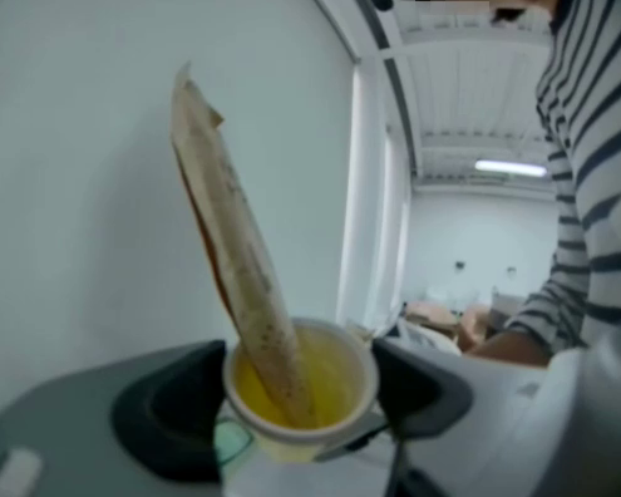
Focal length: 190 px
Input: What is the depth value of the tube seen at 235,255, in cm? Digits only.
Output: 7.2
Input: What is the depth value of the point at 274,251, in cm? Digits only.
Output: 60.0
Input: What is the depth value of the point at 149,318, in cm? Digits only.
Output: 28.6
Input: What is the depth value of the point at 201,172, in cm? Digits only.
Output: 6.4
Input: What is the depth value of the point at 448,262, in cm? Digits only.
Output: 318.0
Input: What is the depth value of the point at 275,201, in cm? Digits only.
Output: 58.0
